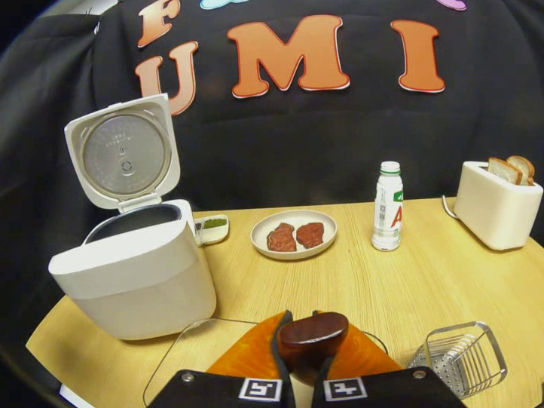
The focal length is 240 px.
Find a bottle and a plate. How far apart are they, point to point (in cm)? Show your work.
Bottle: at (386, 222), depth ≈ 41.7 cm
Plate: at (296, 219), depth ≈ 60.6 cm
Gap in the image plane ≈ 16.7 cm
Depth gap = 60.6 − 41.7 = 18.9 cm
Total distance = √(gap in the image plane² + depth gap²) = √(16.7² + 18.9²) = 25.2 cm
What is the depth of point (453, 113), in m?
0.58
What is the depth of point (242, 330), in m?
0.29
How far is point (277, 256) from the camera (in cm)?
45.0
